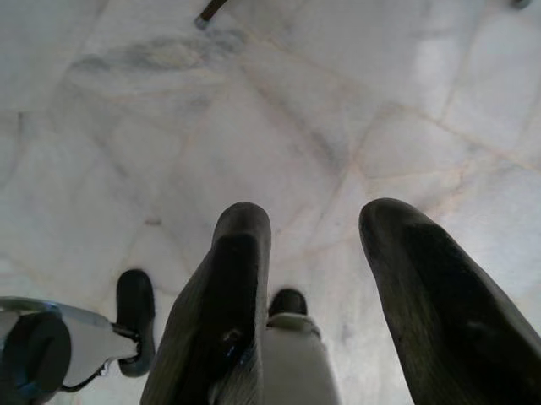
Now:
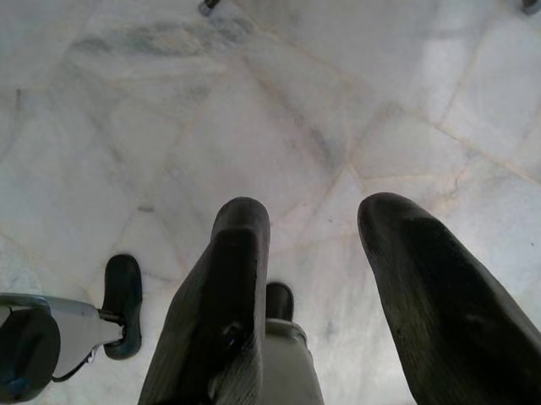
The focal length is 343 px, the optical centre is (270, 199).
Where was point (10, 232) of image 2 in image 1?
[17, 254]
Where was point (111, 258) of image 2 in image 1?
[121, 274]
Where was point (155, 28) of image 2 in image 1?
[152, 44]
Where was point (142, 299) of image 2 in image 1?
[155, 314]
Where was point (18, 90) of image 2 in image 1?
[19, 113]
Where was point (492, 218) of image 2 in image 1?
[499, 211]
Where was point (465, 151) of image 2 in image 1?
[467, 145]
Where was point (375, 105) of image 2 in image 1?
[375, 105]
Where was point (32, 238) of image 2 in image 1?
[40, 259]
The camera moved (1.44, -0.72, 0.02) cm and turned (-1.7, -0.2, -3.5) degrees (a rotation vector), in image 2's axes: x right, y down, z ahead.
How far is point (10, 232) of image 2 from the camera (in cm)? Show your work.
Same point in image 1: (17, 254)
Lens distortion: small
Corrected for the turn = (17, 254) rotated by (1.7, 0.2, 3.5) degrees = (17, 228)
Disparity in x = 17 - 10 = 7 px, too small to triangulate
Depth: about 68.9 cm
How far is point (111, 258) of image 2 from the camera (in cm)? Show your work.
Same point in image 1: (121, 274)
Lens distortion: small
Corrected for the turn = (121, 274) rotated by (1.7, 0.2, 3.5) degrees = (119, 254)
Disparity in x = 119 - 111 = 8 px, too small to triangulate
Depth: about 65.7 cm
